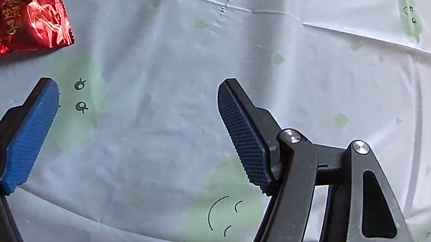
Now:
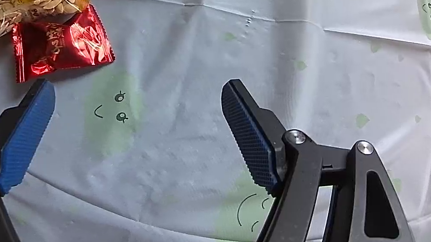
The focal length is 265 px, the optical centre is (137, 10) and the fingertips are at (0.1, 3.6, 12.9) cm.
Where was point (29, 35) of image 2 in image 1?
out of view
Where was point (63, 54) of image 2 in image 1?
[18, 35]
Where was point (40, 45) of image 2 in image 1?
out of view
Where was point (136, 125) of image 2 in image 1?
[97, 116]
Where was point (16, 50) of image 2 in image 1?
out of view
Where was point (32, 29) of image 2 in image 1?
out of view
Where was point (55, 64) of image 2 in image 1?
[11, 45]
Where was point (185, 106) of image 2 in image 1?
[150, 98]
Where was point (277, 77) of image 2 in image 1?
[251, 70]
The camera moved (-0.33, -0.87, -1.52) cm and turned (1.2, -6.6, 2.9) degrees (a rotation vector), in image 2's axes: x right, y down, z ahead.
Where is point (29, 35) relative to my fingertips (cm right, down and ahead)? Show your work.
Match in image 1: out of view, so can't triangulate
Depth by eye ≈ 20.0 cm
Right of the camera ≈ -8.7 cm
Down from the camera ≈ 2.0 cm
From the fingertips = (right, down, depth) − fingertips = (-8.7, 2.0, 20.0) − (0.1, 3.6, 12.9) = (-8.8, -1.6, 7.1) cm
Would the fingertips close on that exact spot? no
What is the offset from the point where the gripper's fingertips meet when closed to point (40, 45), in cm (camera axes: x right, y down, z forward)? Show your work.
Match in image 1: out of view, so can't triangulate
Depth by eye ≈ 19.4 cm
Right of the camera ≈ -7.5 cm
Down from the camera ≈ 2.7 cm
From the fingertips = (right, down, depth) − fingertips = (-7.5, 2.7, 19.4) − (0.1, 3.6, 12.9) = (-7.6, -0.9, 6.5) cm
Would the fingertips close on that exact spot? no
